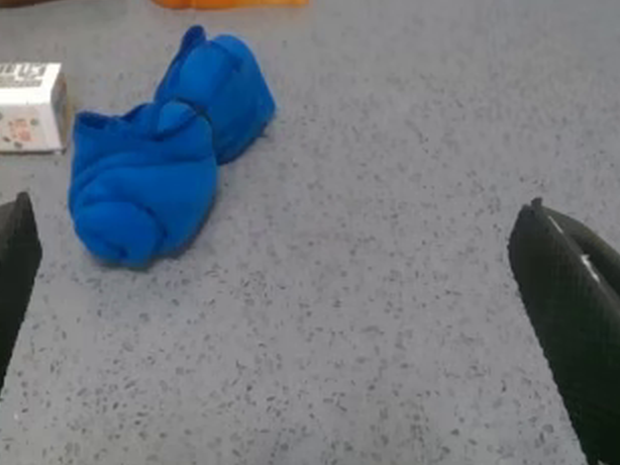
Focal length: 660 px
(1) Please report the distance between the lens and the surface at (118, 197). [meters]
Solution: around 0.307 meters
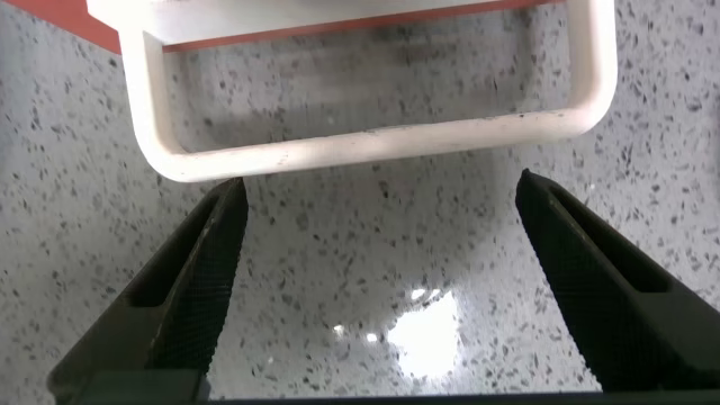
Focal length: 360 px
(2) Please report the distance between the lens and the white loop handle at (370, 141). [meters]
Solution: around 0.111 meters
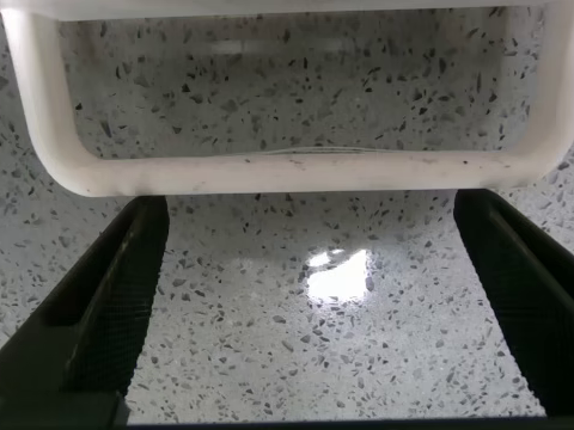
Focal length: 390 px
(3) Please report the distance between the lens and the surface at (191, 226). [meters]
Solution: around 0.147 meters
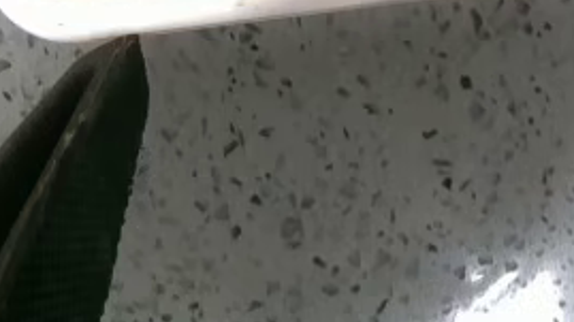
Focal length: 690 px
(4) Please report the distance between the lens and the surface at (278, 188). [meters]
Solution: around 0.162 meters
